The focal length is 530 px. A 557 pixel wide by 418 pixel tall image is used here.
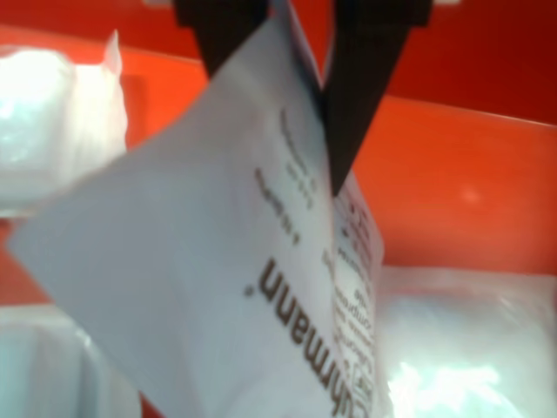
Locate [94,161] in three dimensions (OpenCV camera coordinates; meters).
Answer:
(-0.063, -0.014, 0.182)

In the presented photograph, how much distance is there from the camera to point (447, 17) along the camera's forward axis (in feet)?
0.547

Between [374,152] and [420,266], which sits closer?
[420,266]

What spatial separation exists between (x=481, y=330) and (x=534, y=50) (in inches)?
3.66

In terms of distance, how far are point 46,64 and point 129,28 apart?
42mm

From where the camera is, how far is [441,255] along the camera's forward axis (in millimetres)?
169

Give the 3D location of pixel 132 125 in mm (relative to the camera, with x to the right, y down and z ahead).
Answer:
(-55, -29, 200)

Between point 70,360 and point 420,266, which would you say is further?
point 420,266

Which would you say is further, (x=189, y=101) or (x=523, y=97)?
(x=189, y=101)

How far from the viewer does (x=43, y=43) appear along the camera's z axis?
22.5cm

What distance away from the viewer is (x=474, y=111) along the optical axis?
0.195 meters

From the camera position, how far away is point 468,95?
0.190 m

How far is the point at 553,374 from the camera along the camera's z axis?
133 mm

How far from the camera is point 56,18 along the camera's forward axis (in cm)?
21.9

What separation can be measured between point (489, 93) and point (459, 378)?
105mm

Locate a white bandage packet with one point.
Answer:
(218, 262)

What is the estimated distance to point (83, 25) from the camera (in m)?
0.218

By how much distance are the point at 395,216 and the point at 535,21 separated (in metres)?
0.071
